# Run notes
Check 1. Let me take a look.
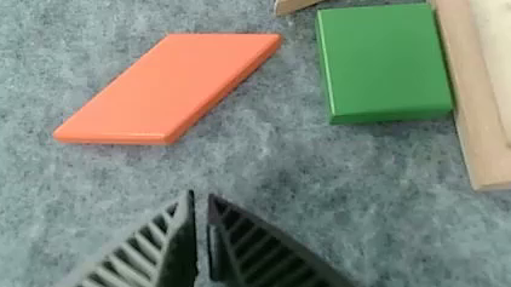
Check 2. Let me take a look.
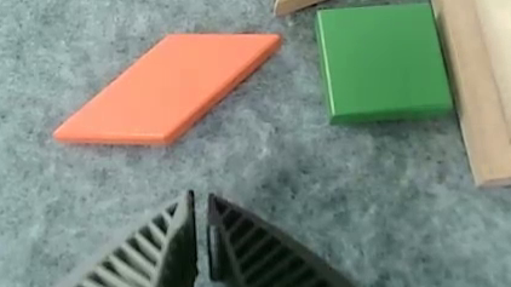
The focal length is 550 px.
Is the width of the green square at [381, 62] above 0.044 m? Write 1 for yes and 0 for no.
0
